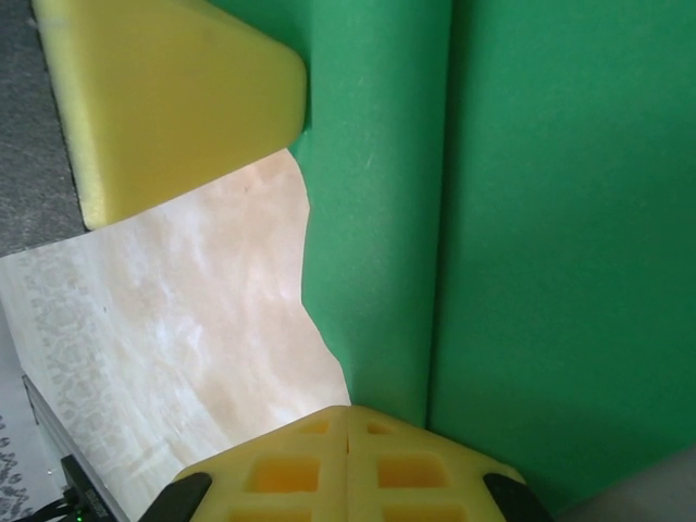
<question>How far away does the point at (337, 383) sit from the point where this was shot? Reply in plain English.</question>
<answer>Around 9.6 centimeters.</answer>
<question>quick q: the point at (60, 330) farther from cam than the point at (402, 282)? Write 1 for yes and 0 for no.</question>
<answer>1</answer>
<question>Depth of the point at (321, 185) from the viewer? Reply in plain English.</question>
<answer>Roughly 7.5 centimeters.</answer>
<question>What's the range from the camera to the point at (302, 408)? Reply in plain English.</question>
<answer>Close to 10.8 centimeters.</answer>
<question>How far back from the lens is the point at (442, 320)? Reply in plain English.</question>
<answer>7.2 centimeters or so.</answer>
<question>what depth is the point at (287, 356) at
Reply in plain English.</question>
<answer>Close to 10.7 centimeters.</answer>
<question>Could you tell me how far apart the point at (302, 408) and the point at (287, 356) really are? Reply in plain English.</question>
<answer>roughly 1.4 centimeters</answer>
